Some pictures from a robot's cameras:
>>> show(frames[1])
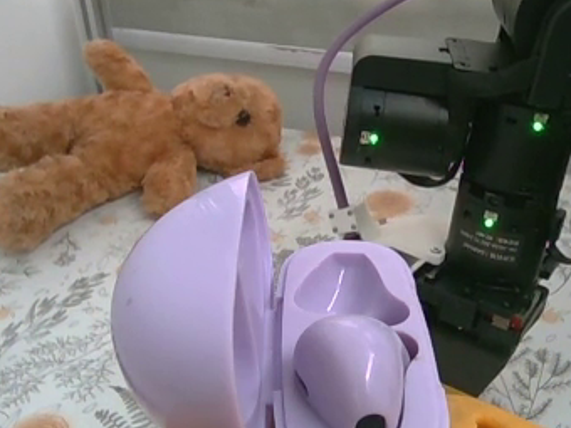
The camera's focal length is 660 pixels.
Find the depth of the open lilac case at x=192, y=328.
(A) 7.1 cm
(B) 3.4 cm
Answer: (A) 7.1 cm
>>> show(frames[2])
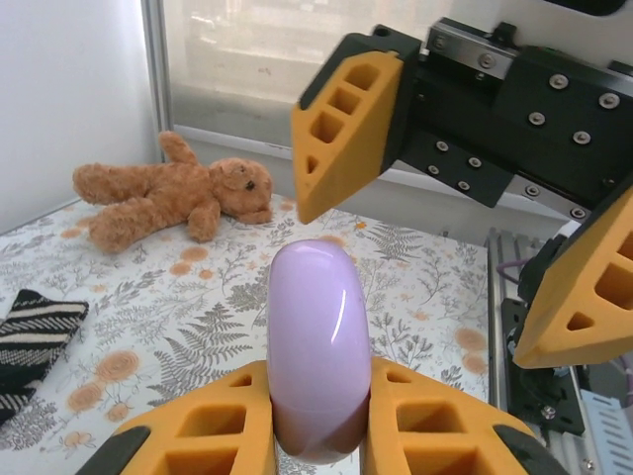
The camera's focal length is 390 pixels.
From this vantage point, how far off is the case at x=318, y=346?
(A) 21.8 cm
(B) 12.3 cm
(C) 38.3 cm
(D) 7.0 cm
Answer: (D) 7.0 cm
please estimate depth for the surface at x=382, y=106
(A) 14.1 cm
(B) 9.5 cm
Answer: (A) 14.1 cm
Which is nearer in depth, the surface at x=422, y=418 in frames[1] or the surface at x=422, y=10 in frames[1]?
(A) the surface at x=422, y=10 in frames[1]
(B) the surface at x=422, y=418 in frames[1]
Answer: (B) the surface at x=422, y=418 in frames[1]
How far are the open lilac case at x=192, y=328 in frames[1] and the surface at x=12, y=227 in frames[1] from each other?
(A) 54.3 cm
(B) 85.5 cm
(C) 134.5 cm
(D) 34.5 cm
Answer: (A) 54.3 cm
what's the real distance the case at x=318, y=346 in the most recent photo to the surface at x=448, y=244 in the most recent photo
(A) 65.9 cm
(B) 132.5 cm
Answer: (A) 65.9 cm
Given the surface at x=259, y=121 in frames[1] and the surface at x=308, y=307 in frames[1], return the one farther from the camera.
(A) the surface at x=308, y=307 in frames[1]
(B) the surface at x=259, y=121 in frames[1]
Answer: (B) the surface at x=259, y=121 in frames[1]
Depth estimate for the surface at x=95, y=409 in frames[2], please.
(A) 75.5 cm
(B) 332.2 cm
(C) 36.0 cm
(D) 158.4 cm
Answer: (C) 36.0 cm
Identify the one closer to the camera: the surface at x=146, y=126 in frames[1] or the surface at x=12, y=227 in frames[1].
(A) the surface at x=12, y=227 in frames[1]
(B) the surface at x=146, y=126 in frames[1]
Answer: (A) the surface at x=12, y=227 in frames[1]
